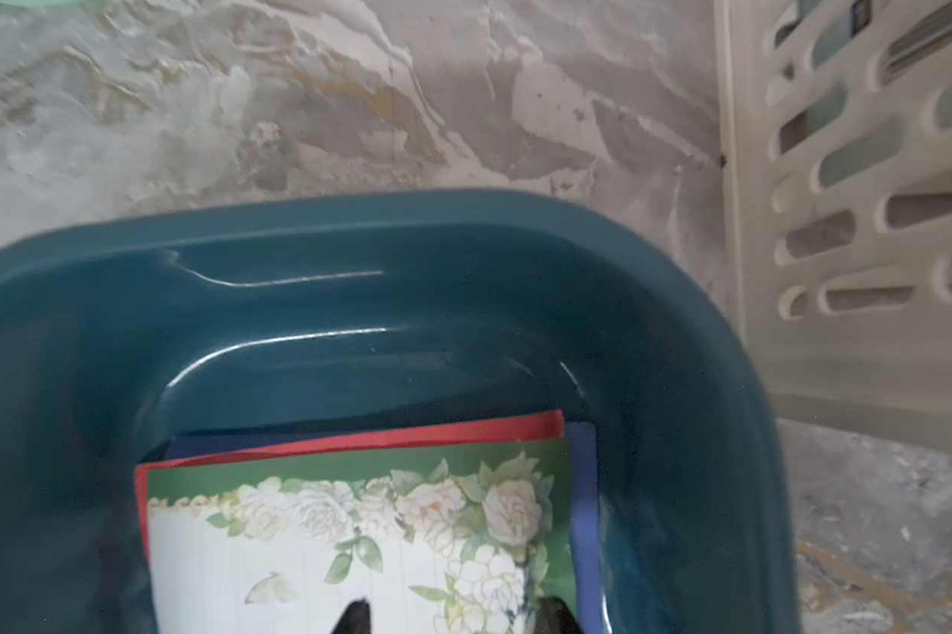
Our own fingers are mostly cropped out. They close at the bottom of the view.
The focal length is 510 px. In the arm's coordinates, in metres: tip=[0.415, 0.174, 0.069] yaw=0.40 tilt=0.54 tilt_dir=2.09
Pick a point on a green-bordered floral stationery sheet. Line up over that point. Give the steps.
Green-bordered floral stationery sheet: at (435, 531)
Where the gripper would land: (472, 561)
Offset right in the image ~ -0.009 m
Offset up in the image ~ 0.007 m
Image right, in the arm's axes = (cos(yaw), sin(yaw)) = (cos(0.40), sin(0.40)) = (0.921, 0.389)
Image up, in the arm's axes = (-sin(yaw), cos(yaw)) = (-0.389, 0.921)
Move = offset right * image right + offset up * image up = -0.009 * (0.921, 0.389) + 0.007 * (-0.389, 0.921) = (-0.011, 0.003) m
New position = tip + move = (0.415, 0.174) + (-0.011, 0.003) = (0.404, 0.177) m
Length of the move = sqrt((-0.011)**2 + 0.003**2) = 0.011 m
Lined up before the move (within 0.02 m)? 0.011 < 0.02, so yes
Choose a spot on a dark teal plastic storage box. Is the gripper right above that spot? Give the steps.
Dark teal plastic storage box: at (127, 330)
Where the gripper would land: (472, 561)
Offset right in the image ~ -0.085 m
Offset up in the image ~ 0.054 m
Image right, in the arm's axes = (cos(yaw), sin(yaw)) = (cos(0.40), sin(0.40)) = (0.921, 0.389)
Image up, in the arm's axes = (-sin(yaw), cos(yaw)) = (-0.389, 0.921)
Move = offset right * image right + offset up * image up = -0.085 * (0.921, 0.389) + 0.054 * (-0.389, 0.921) = (-0.099, 0.017) m
New position = tip + move = (0.415, 0.174) + (-0.099, 0.017) = (0.316, 0.191) m
Length of the move = sqrt((-0.099)**2 + 0.017**2) = 0.100 m
Lined up (within 0.02 m)? 0.100 >= 0.02, so no
